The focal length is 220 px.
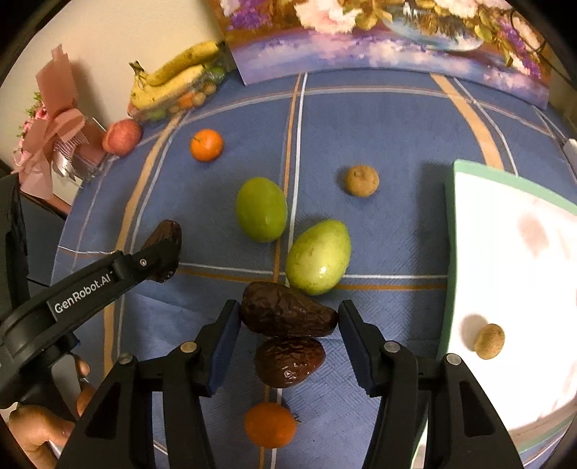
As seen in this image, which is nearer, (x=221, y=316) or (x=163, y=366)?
(x=163, y=366)

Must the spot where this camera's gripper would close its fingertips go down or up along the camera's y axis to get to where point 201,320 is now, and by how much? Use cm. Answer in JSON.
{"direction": "down", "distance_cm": 2.5}

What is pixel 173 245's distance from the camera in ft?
0.521

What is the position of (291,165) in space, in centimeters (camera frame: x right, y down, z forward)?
(0.4, -7.6, 19.5)

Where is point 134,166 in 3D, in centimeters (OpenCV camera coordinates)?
(-26.2, -13.9, 29.5)

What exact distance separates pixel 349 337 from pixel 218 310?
0.116 meters

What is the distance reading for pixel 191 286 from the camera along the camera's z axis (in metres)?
0.184

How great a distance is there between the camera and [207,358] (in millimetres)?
70

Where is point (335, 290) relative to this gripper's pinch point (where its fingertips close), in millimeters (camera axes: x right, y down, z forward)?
(32, -6, 21)

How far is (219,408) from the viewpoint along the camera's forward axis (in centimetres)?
14.1

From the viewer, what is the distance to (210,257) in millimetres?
188

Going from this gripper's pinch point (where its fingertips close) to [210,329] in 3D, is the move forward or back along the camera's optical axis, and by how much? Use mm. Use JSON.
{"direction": "back", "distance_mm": 43}

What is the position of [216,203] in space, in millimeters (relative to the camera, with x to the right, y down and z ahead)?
(-69, -43, 205)

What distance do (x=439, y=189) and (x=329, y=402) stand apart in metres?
0.186

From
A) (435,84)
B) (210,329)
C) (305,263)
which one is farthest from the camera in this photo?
(435,84)

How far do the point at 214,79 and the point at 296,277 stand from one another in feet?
1.199

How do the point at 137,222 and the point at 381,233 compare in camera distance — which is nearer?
the point at 381,233

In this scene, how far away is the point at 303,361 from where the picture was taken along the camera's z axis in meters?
0.120

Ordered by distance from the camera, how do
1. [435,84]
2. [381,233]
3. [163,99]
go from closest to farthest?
[381,233]
[435,84]
[163,99]

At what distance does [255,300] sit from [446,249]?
0.141 m

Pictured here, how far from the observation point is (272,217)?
6.08 inches

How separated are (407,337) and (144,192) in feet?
1.106

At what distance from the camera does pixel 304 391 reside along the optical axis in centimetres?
13.2

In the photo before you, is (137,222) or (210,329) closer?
(210,329)

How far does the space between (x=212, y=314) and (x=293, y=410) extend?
0.099 meters

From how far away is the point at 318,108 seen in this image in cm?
21.2

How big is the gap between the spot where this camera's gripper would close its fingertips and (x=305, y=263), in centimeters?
2.9
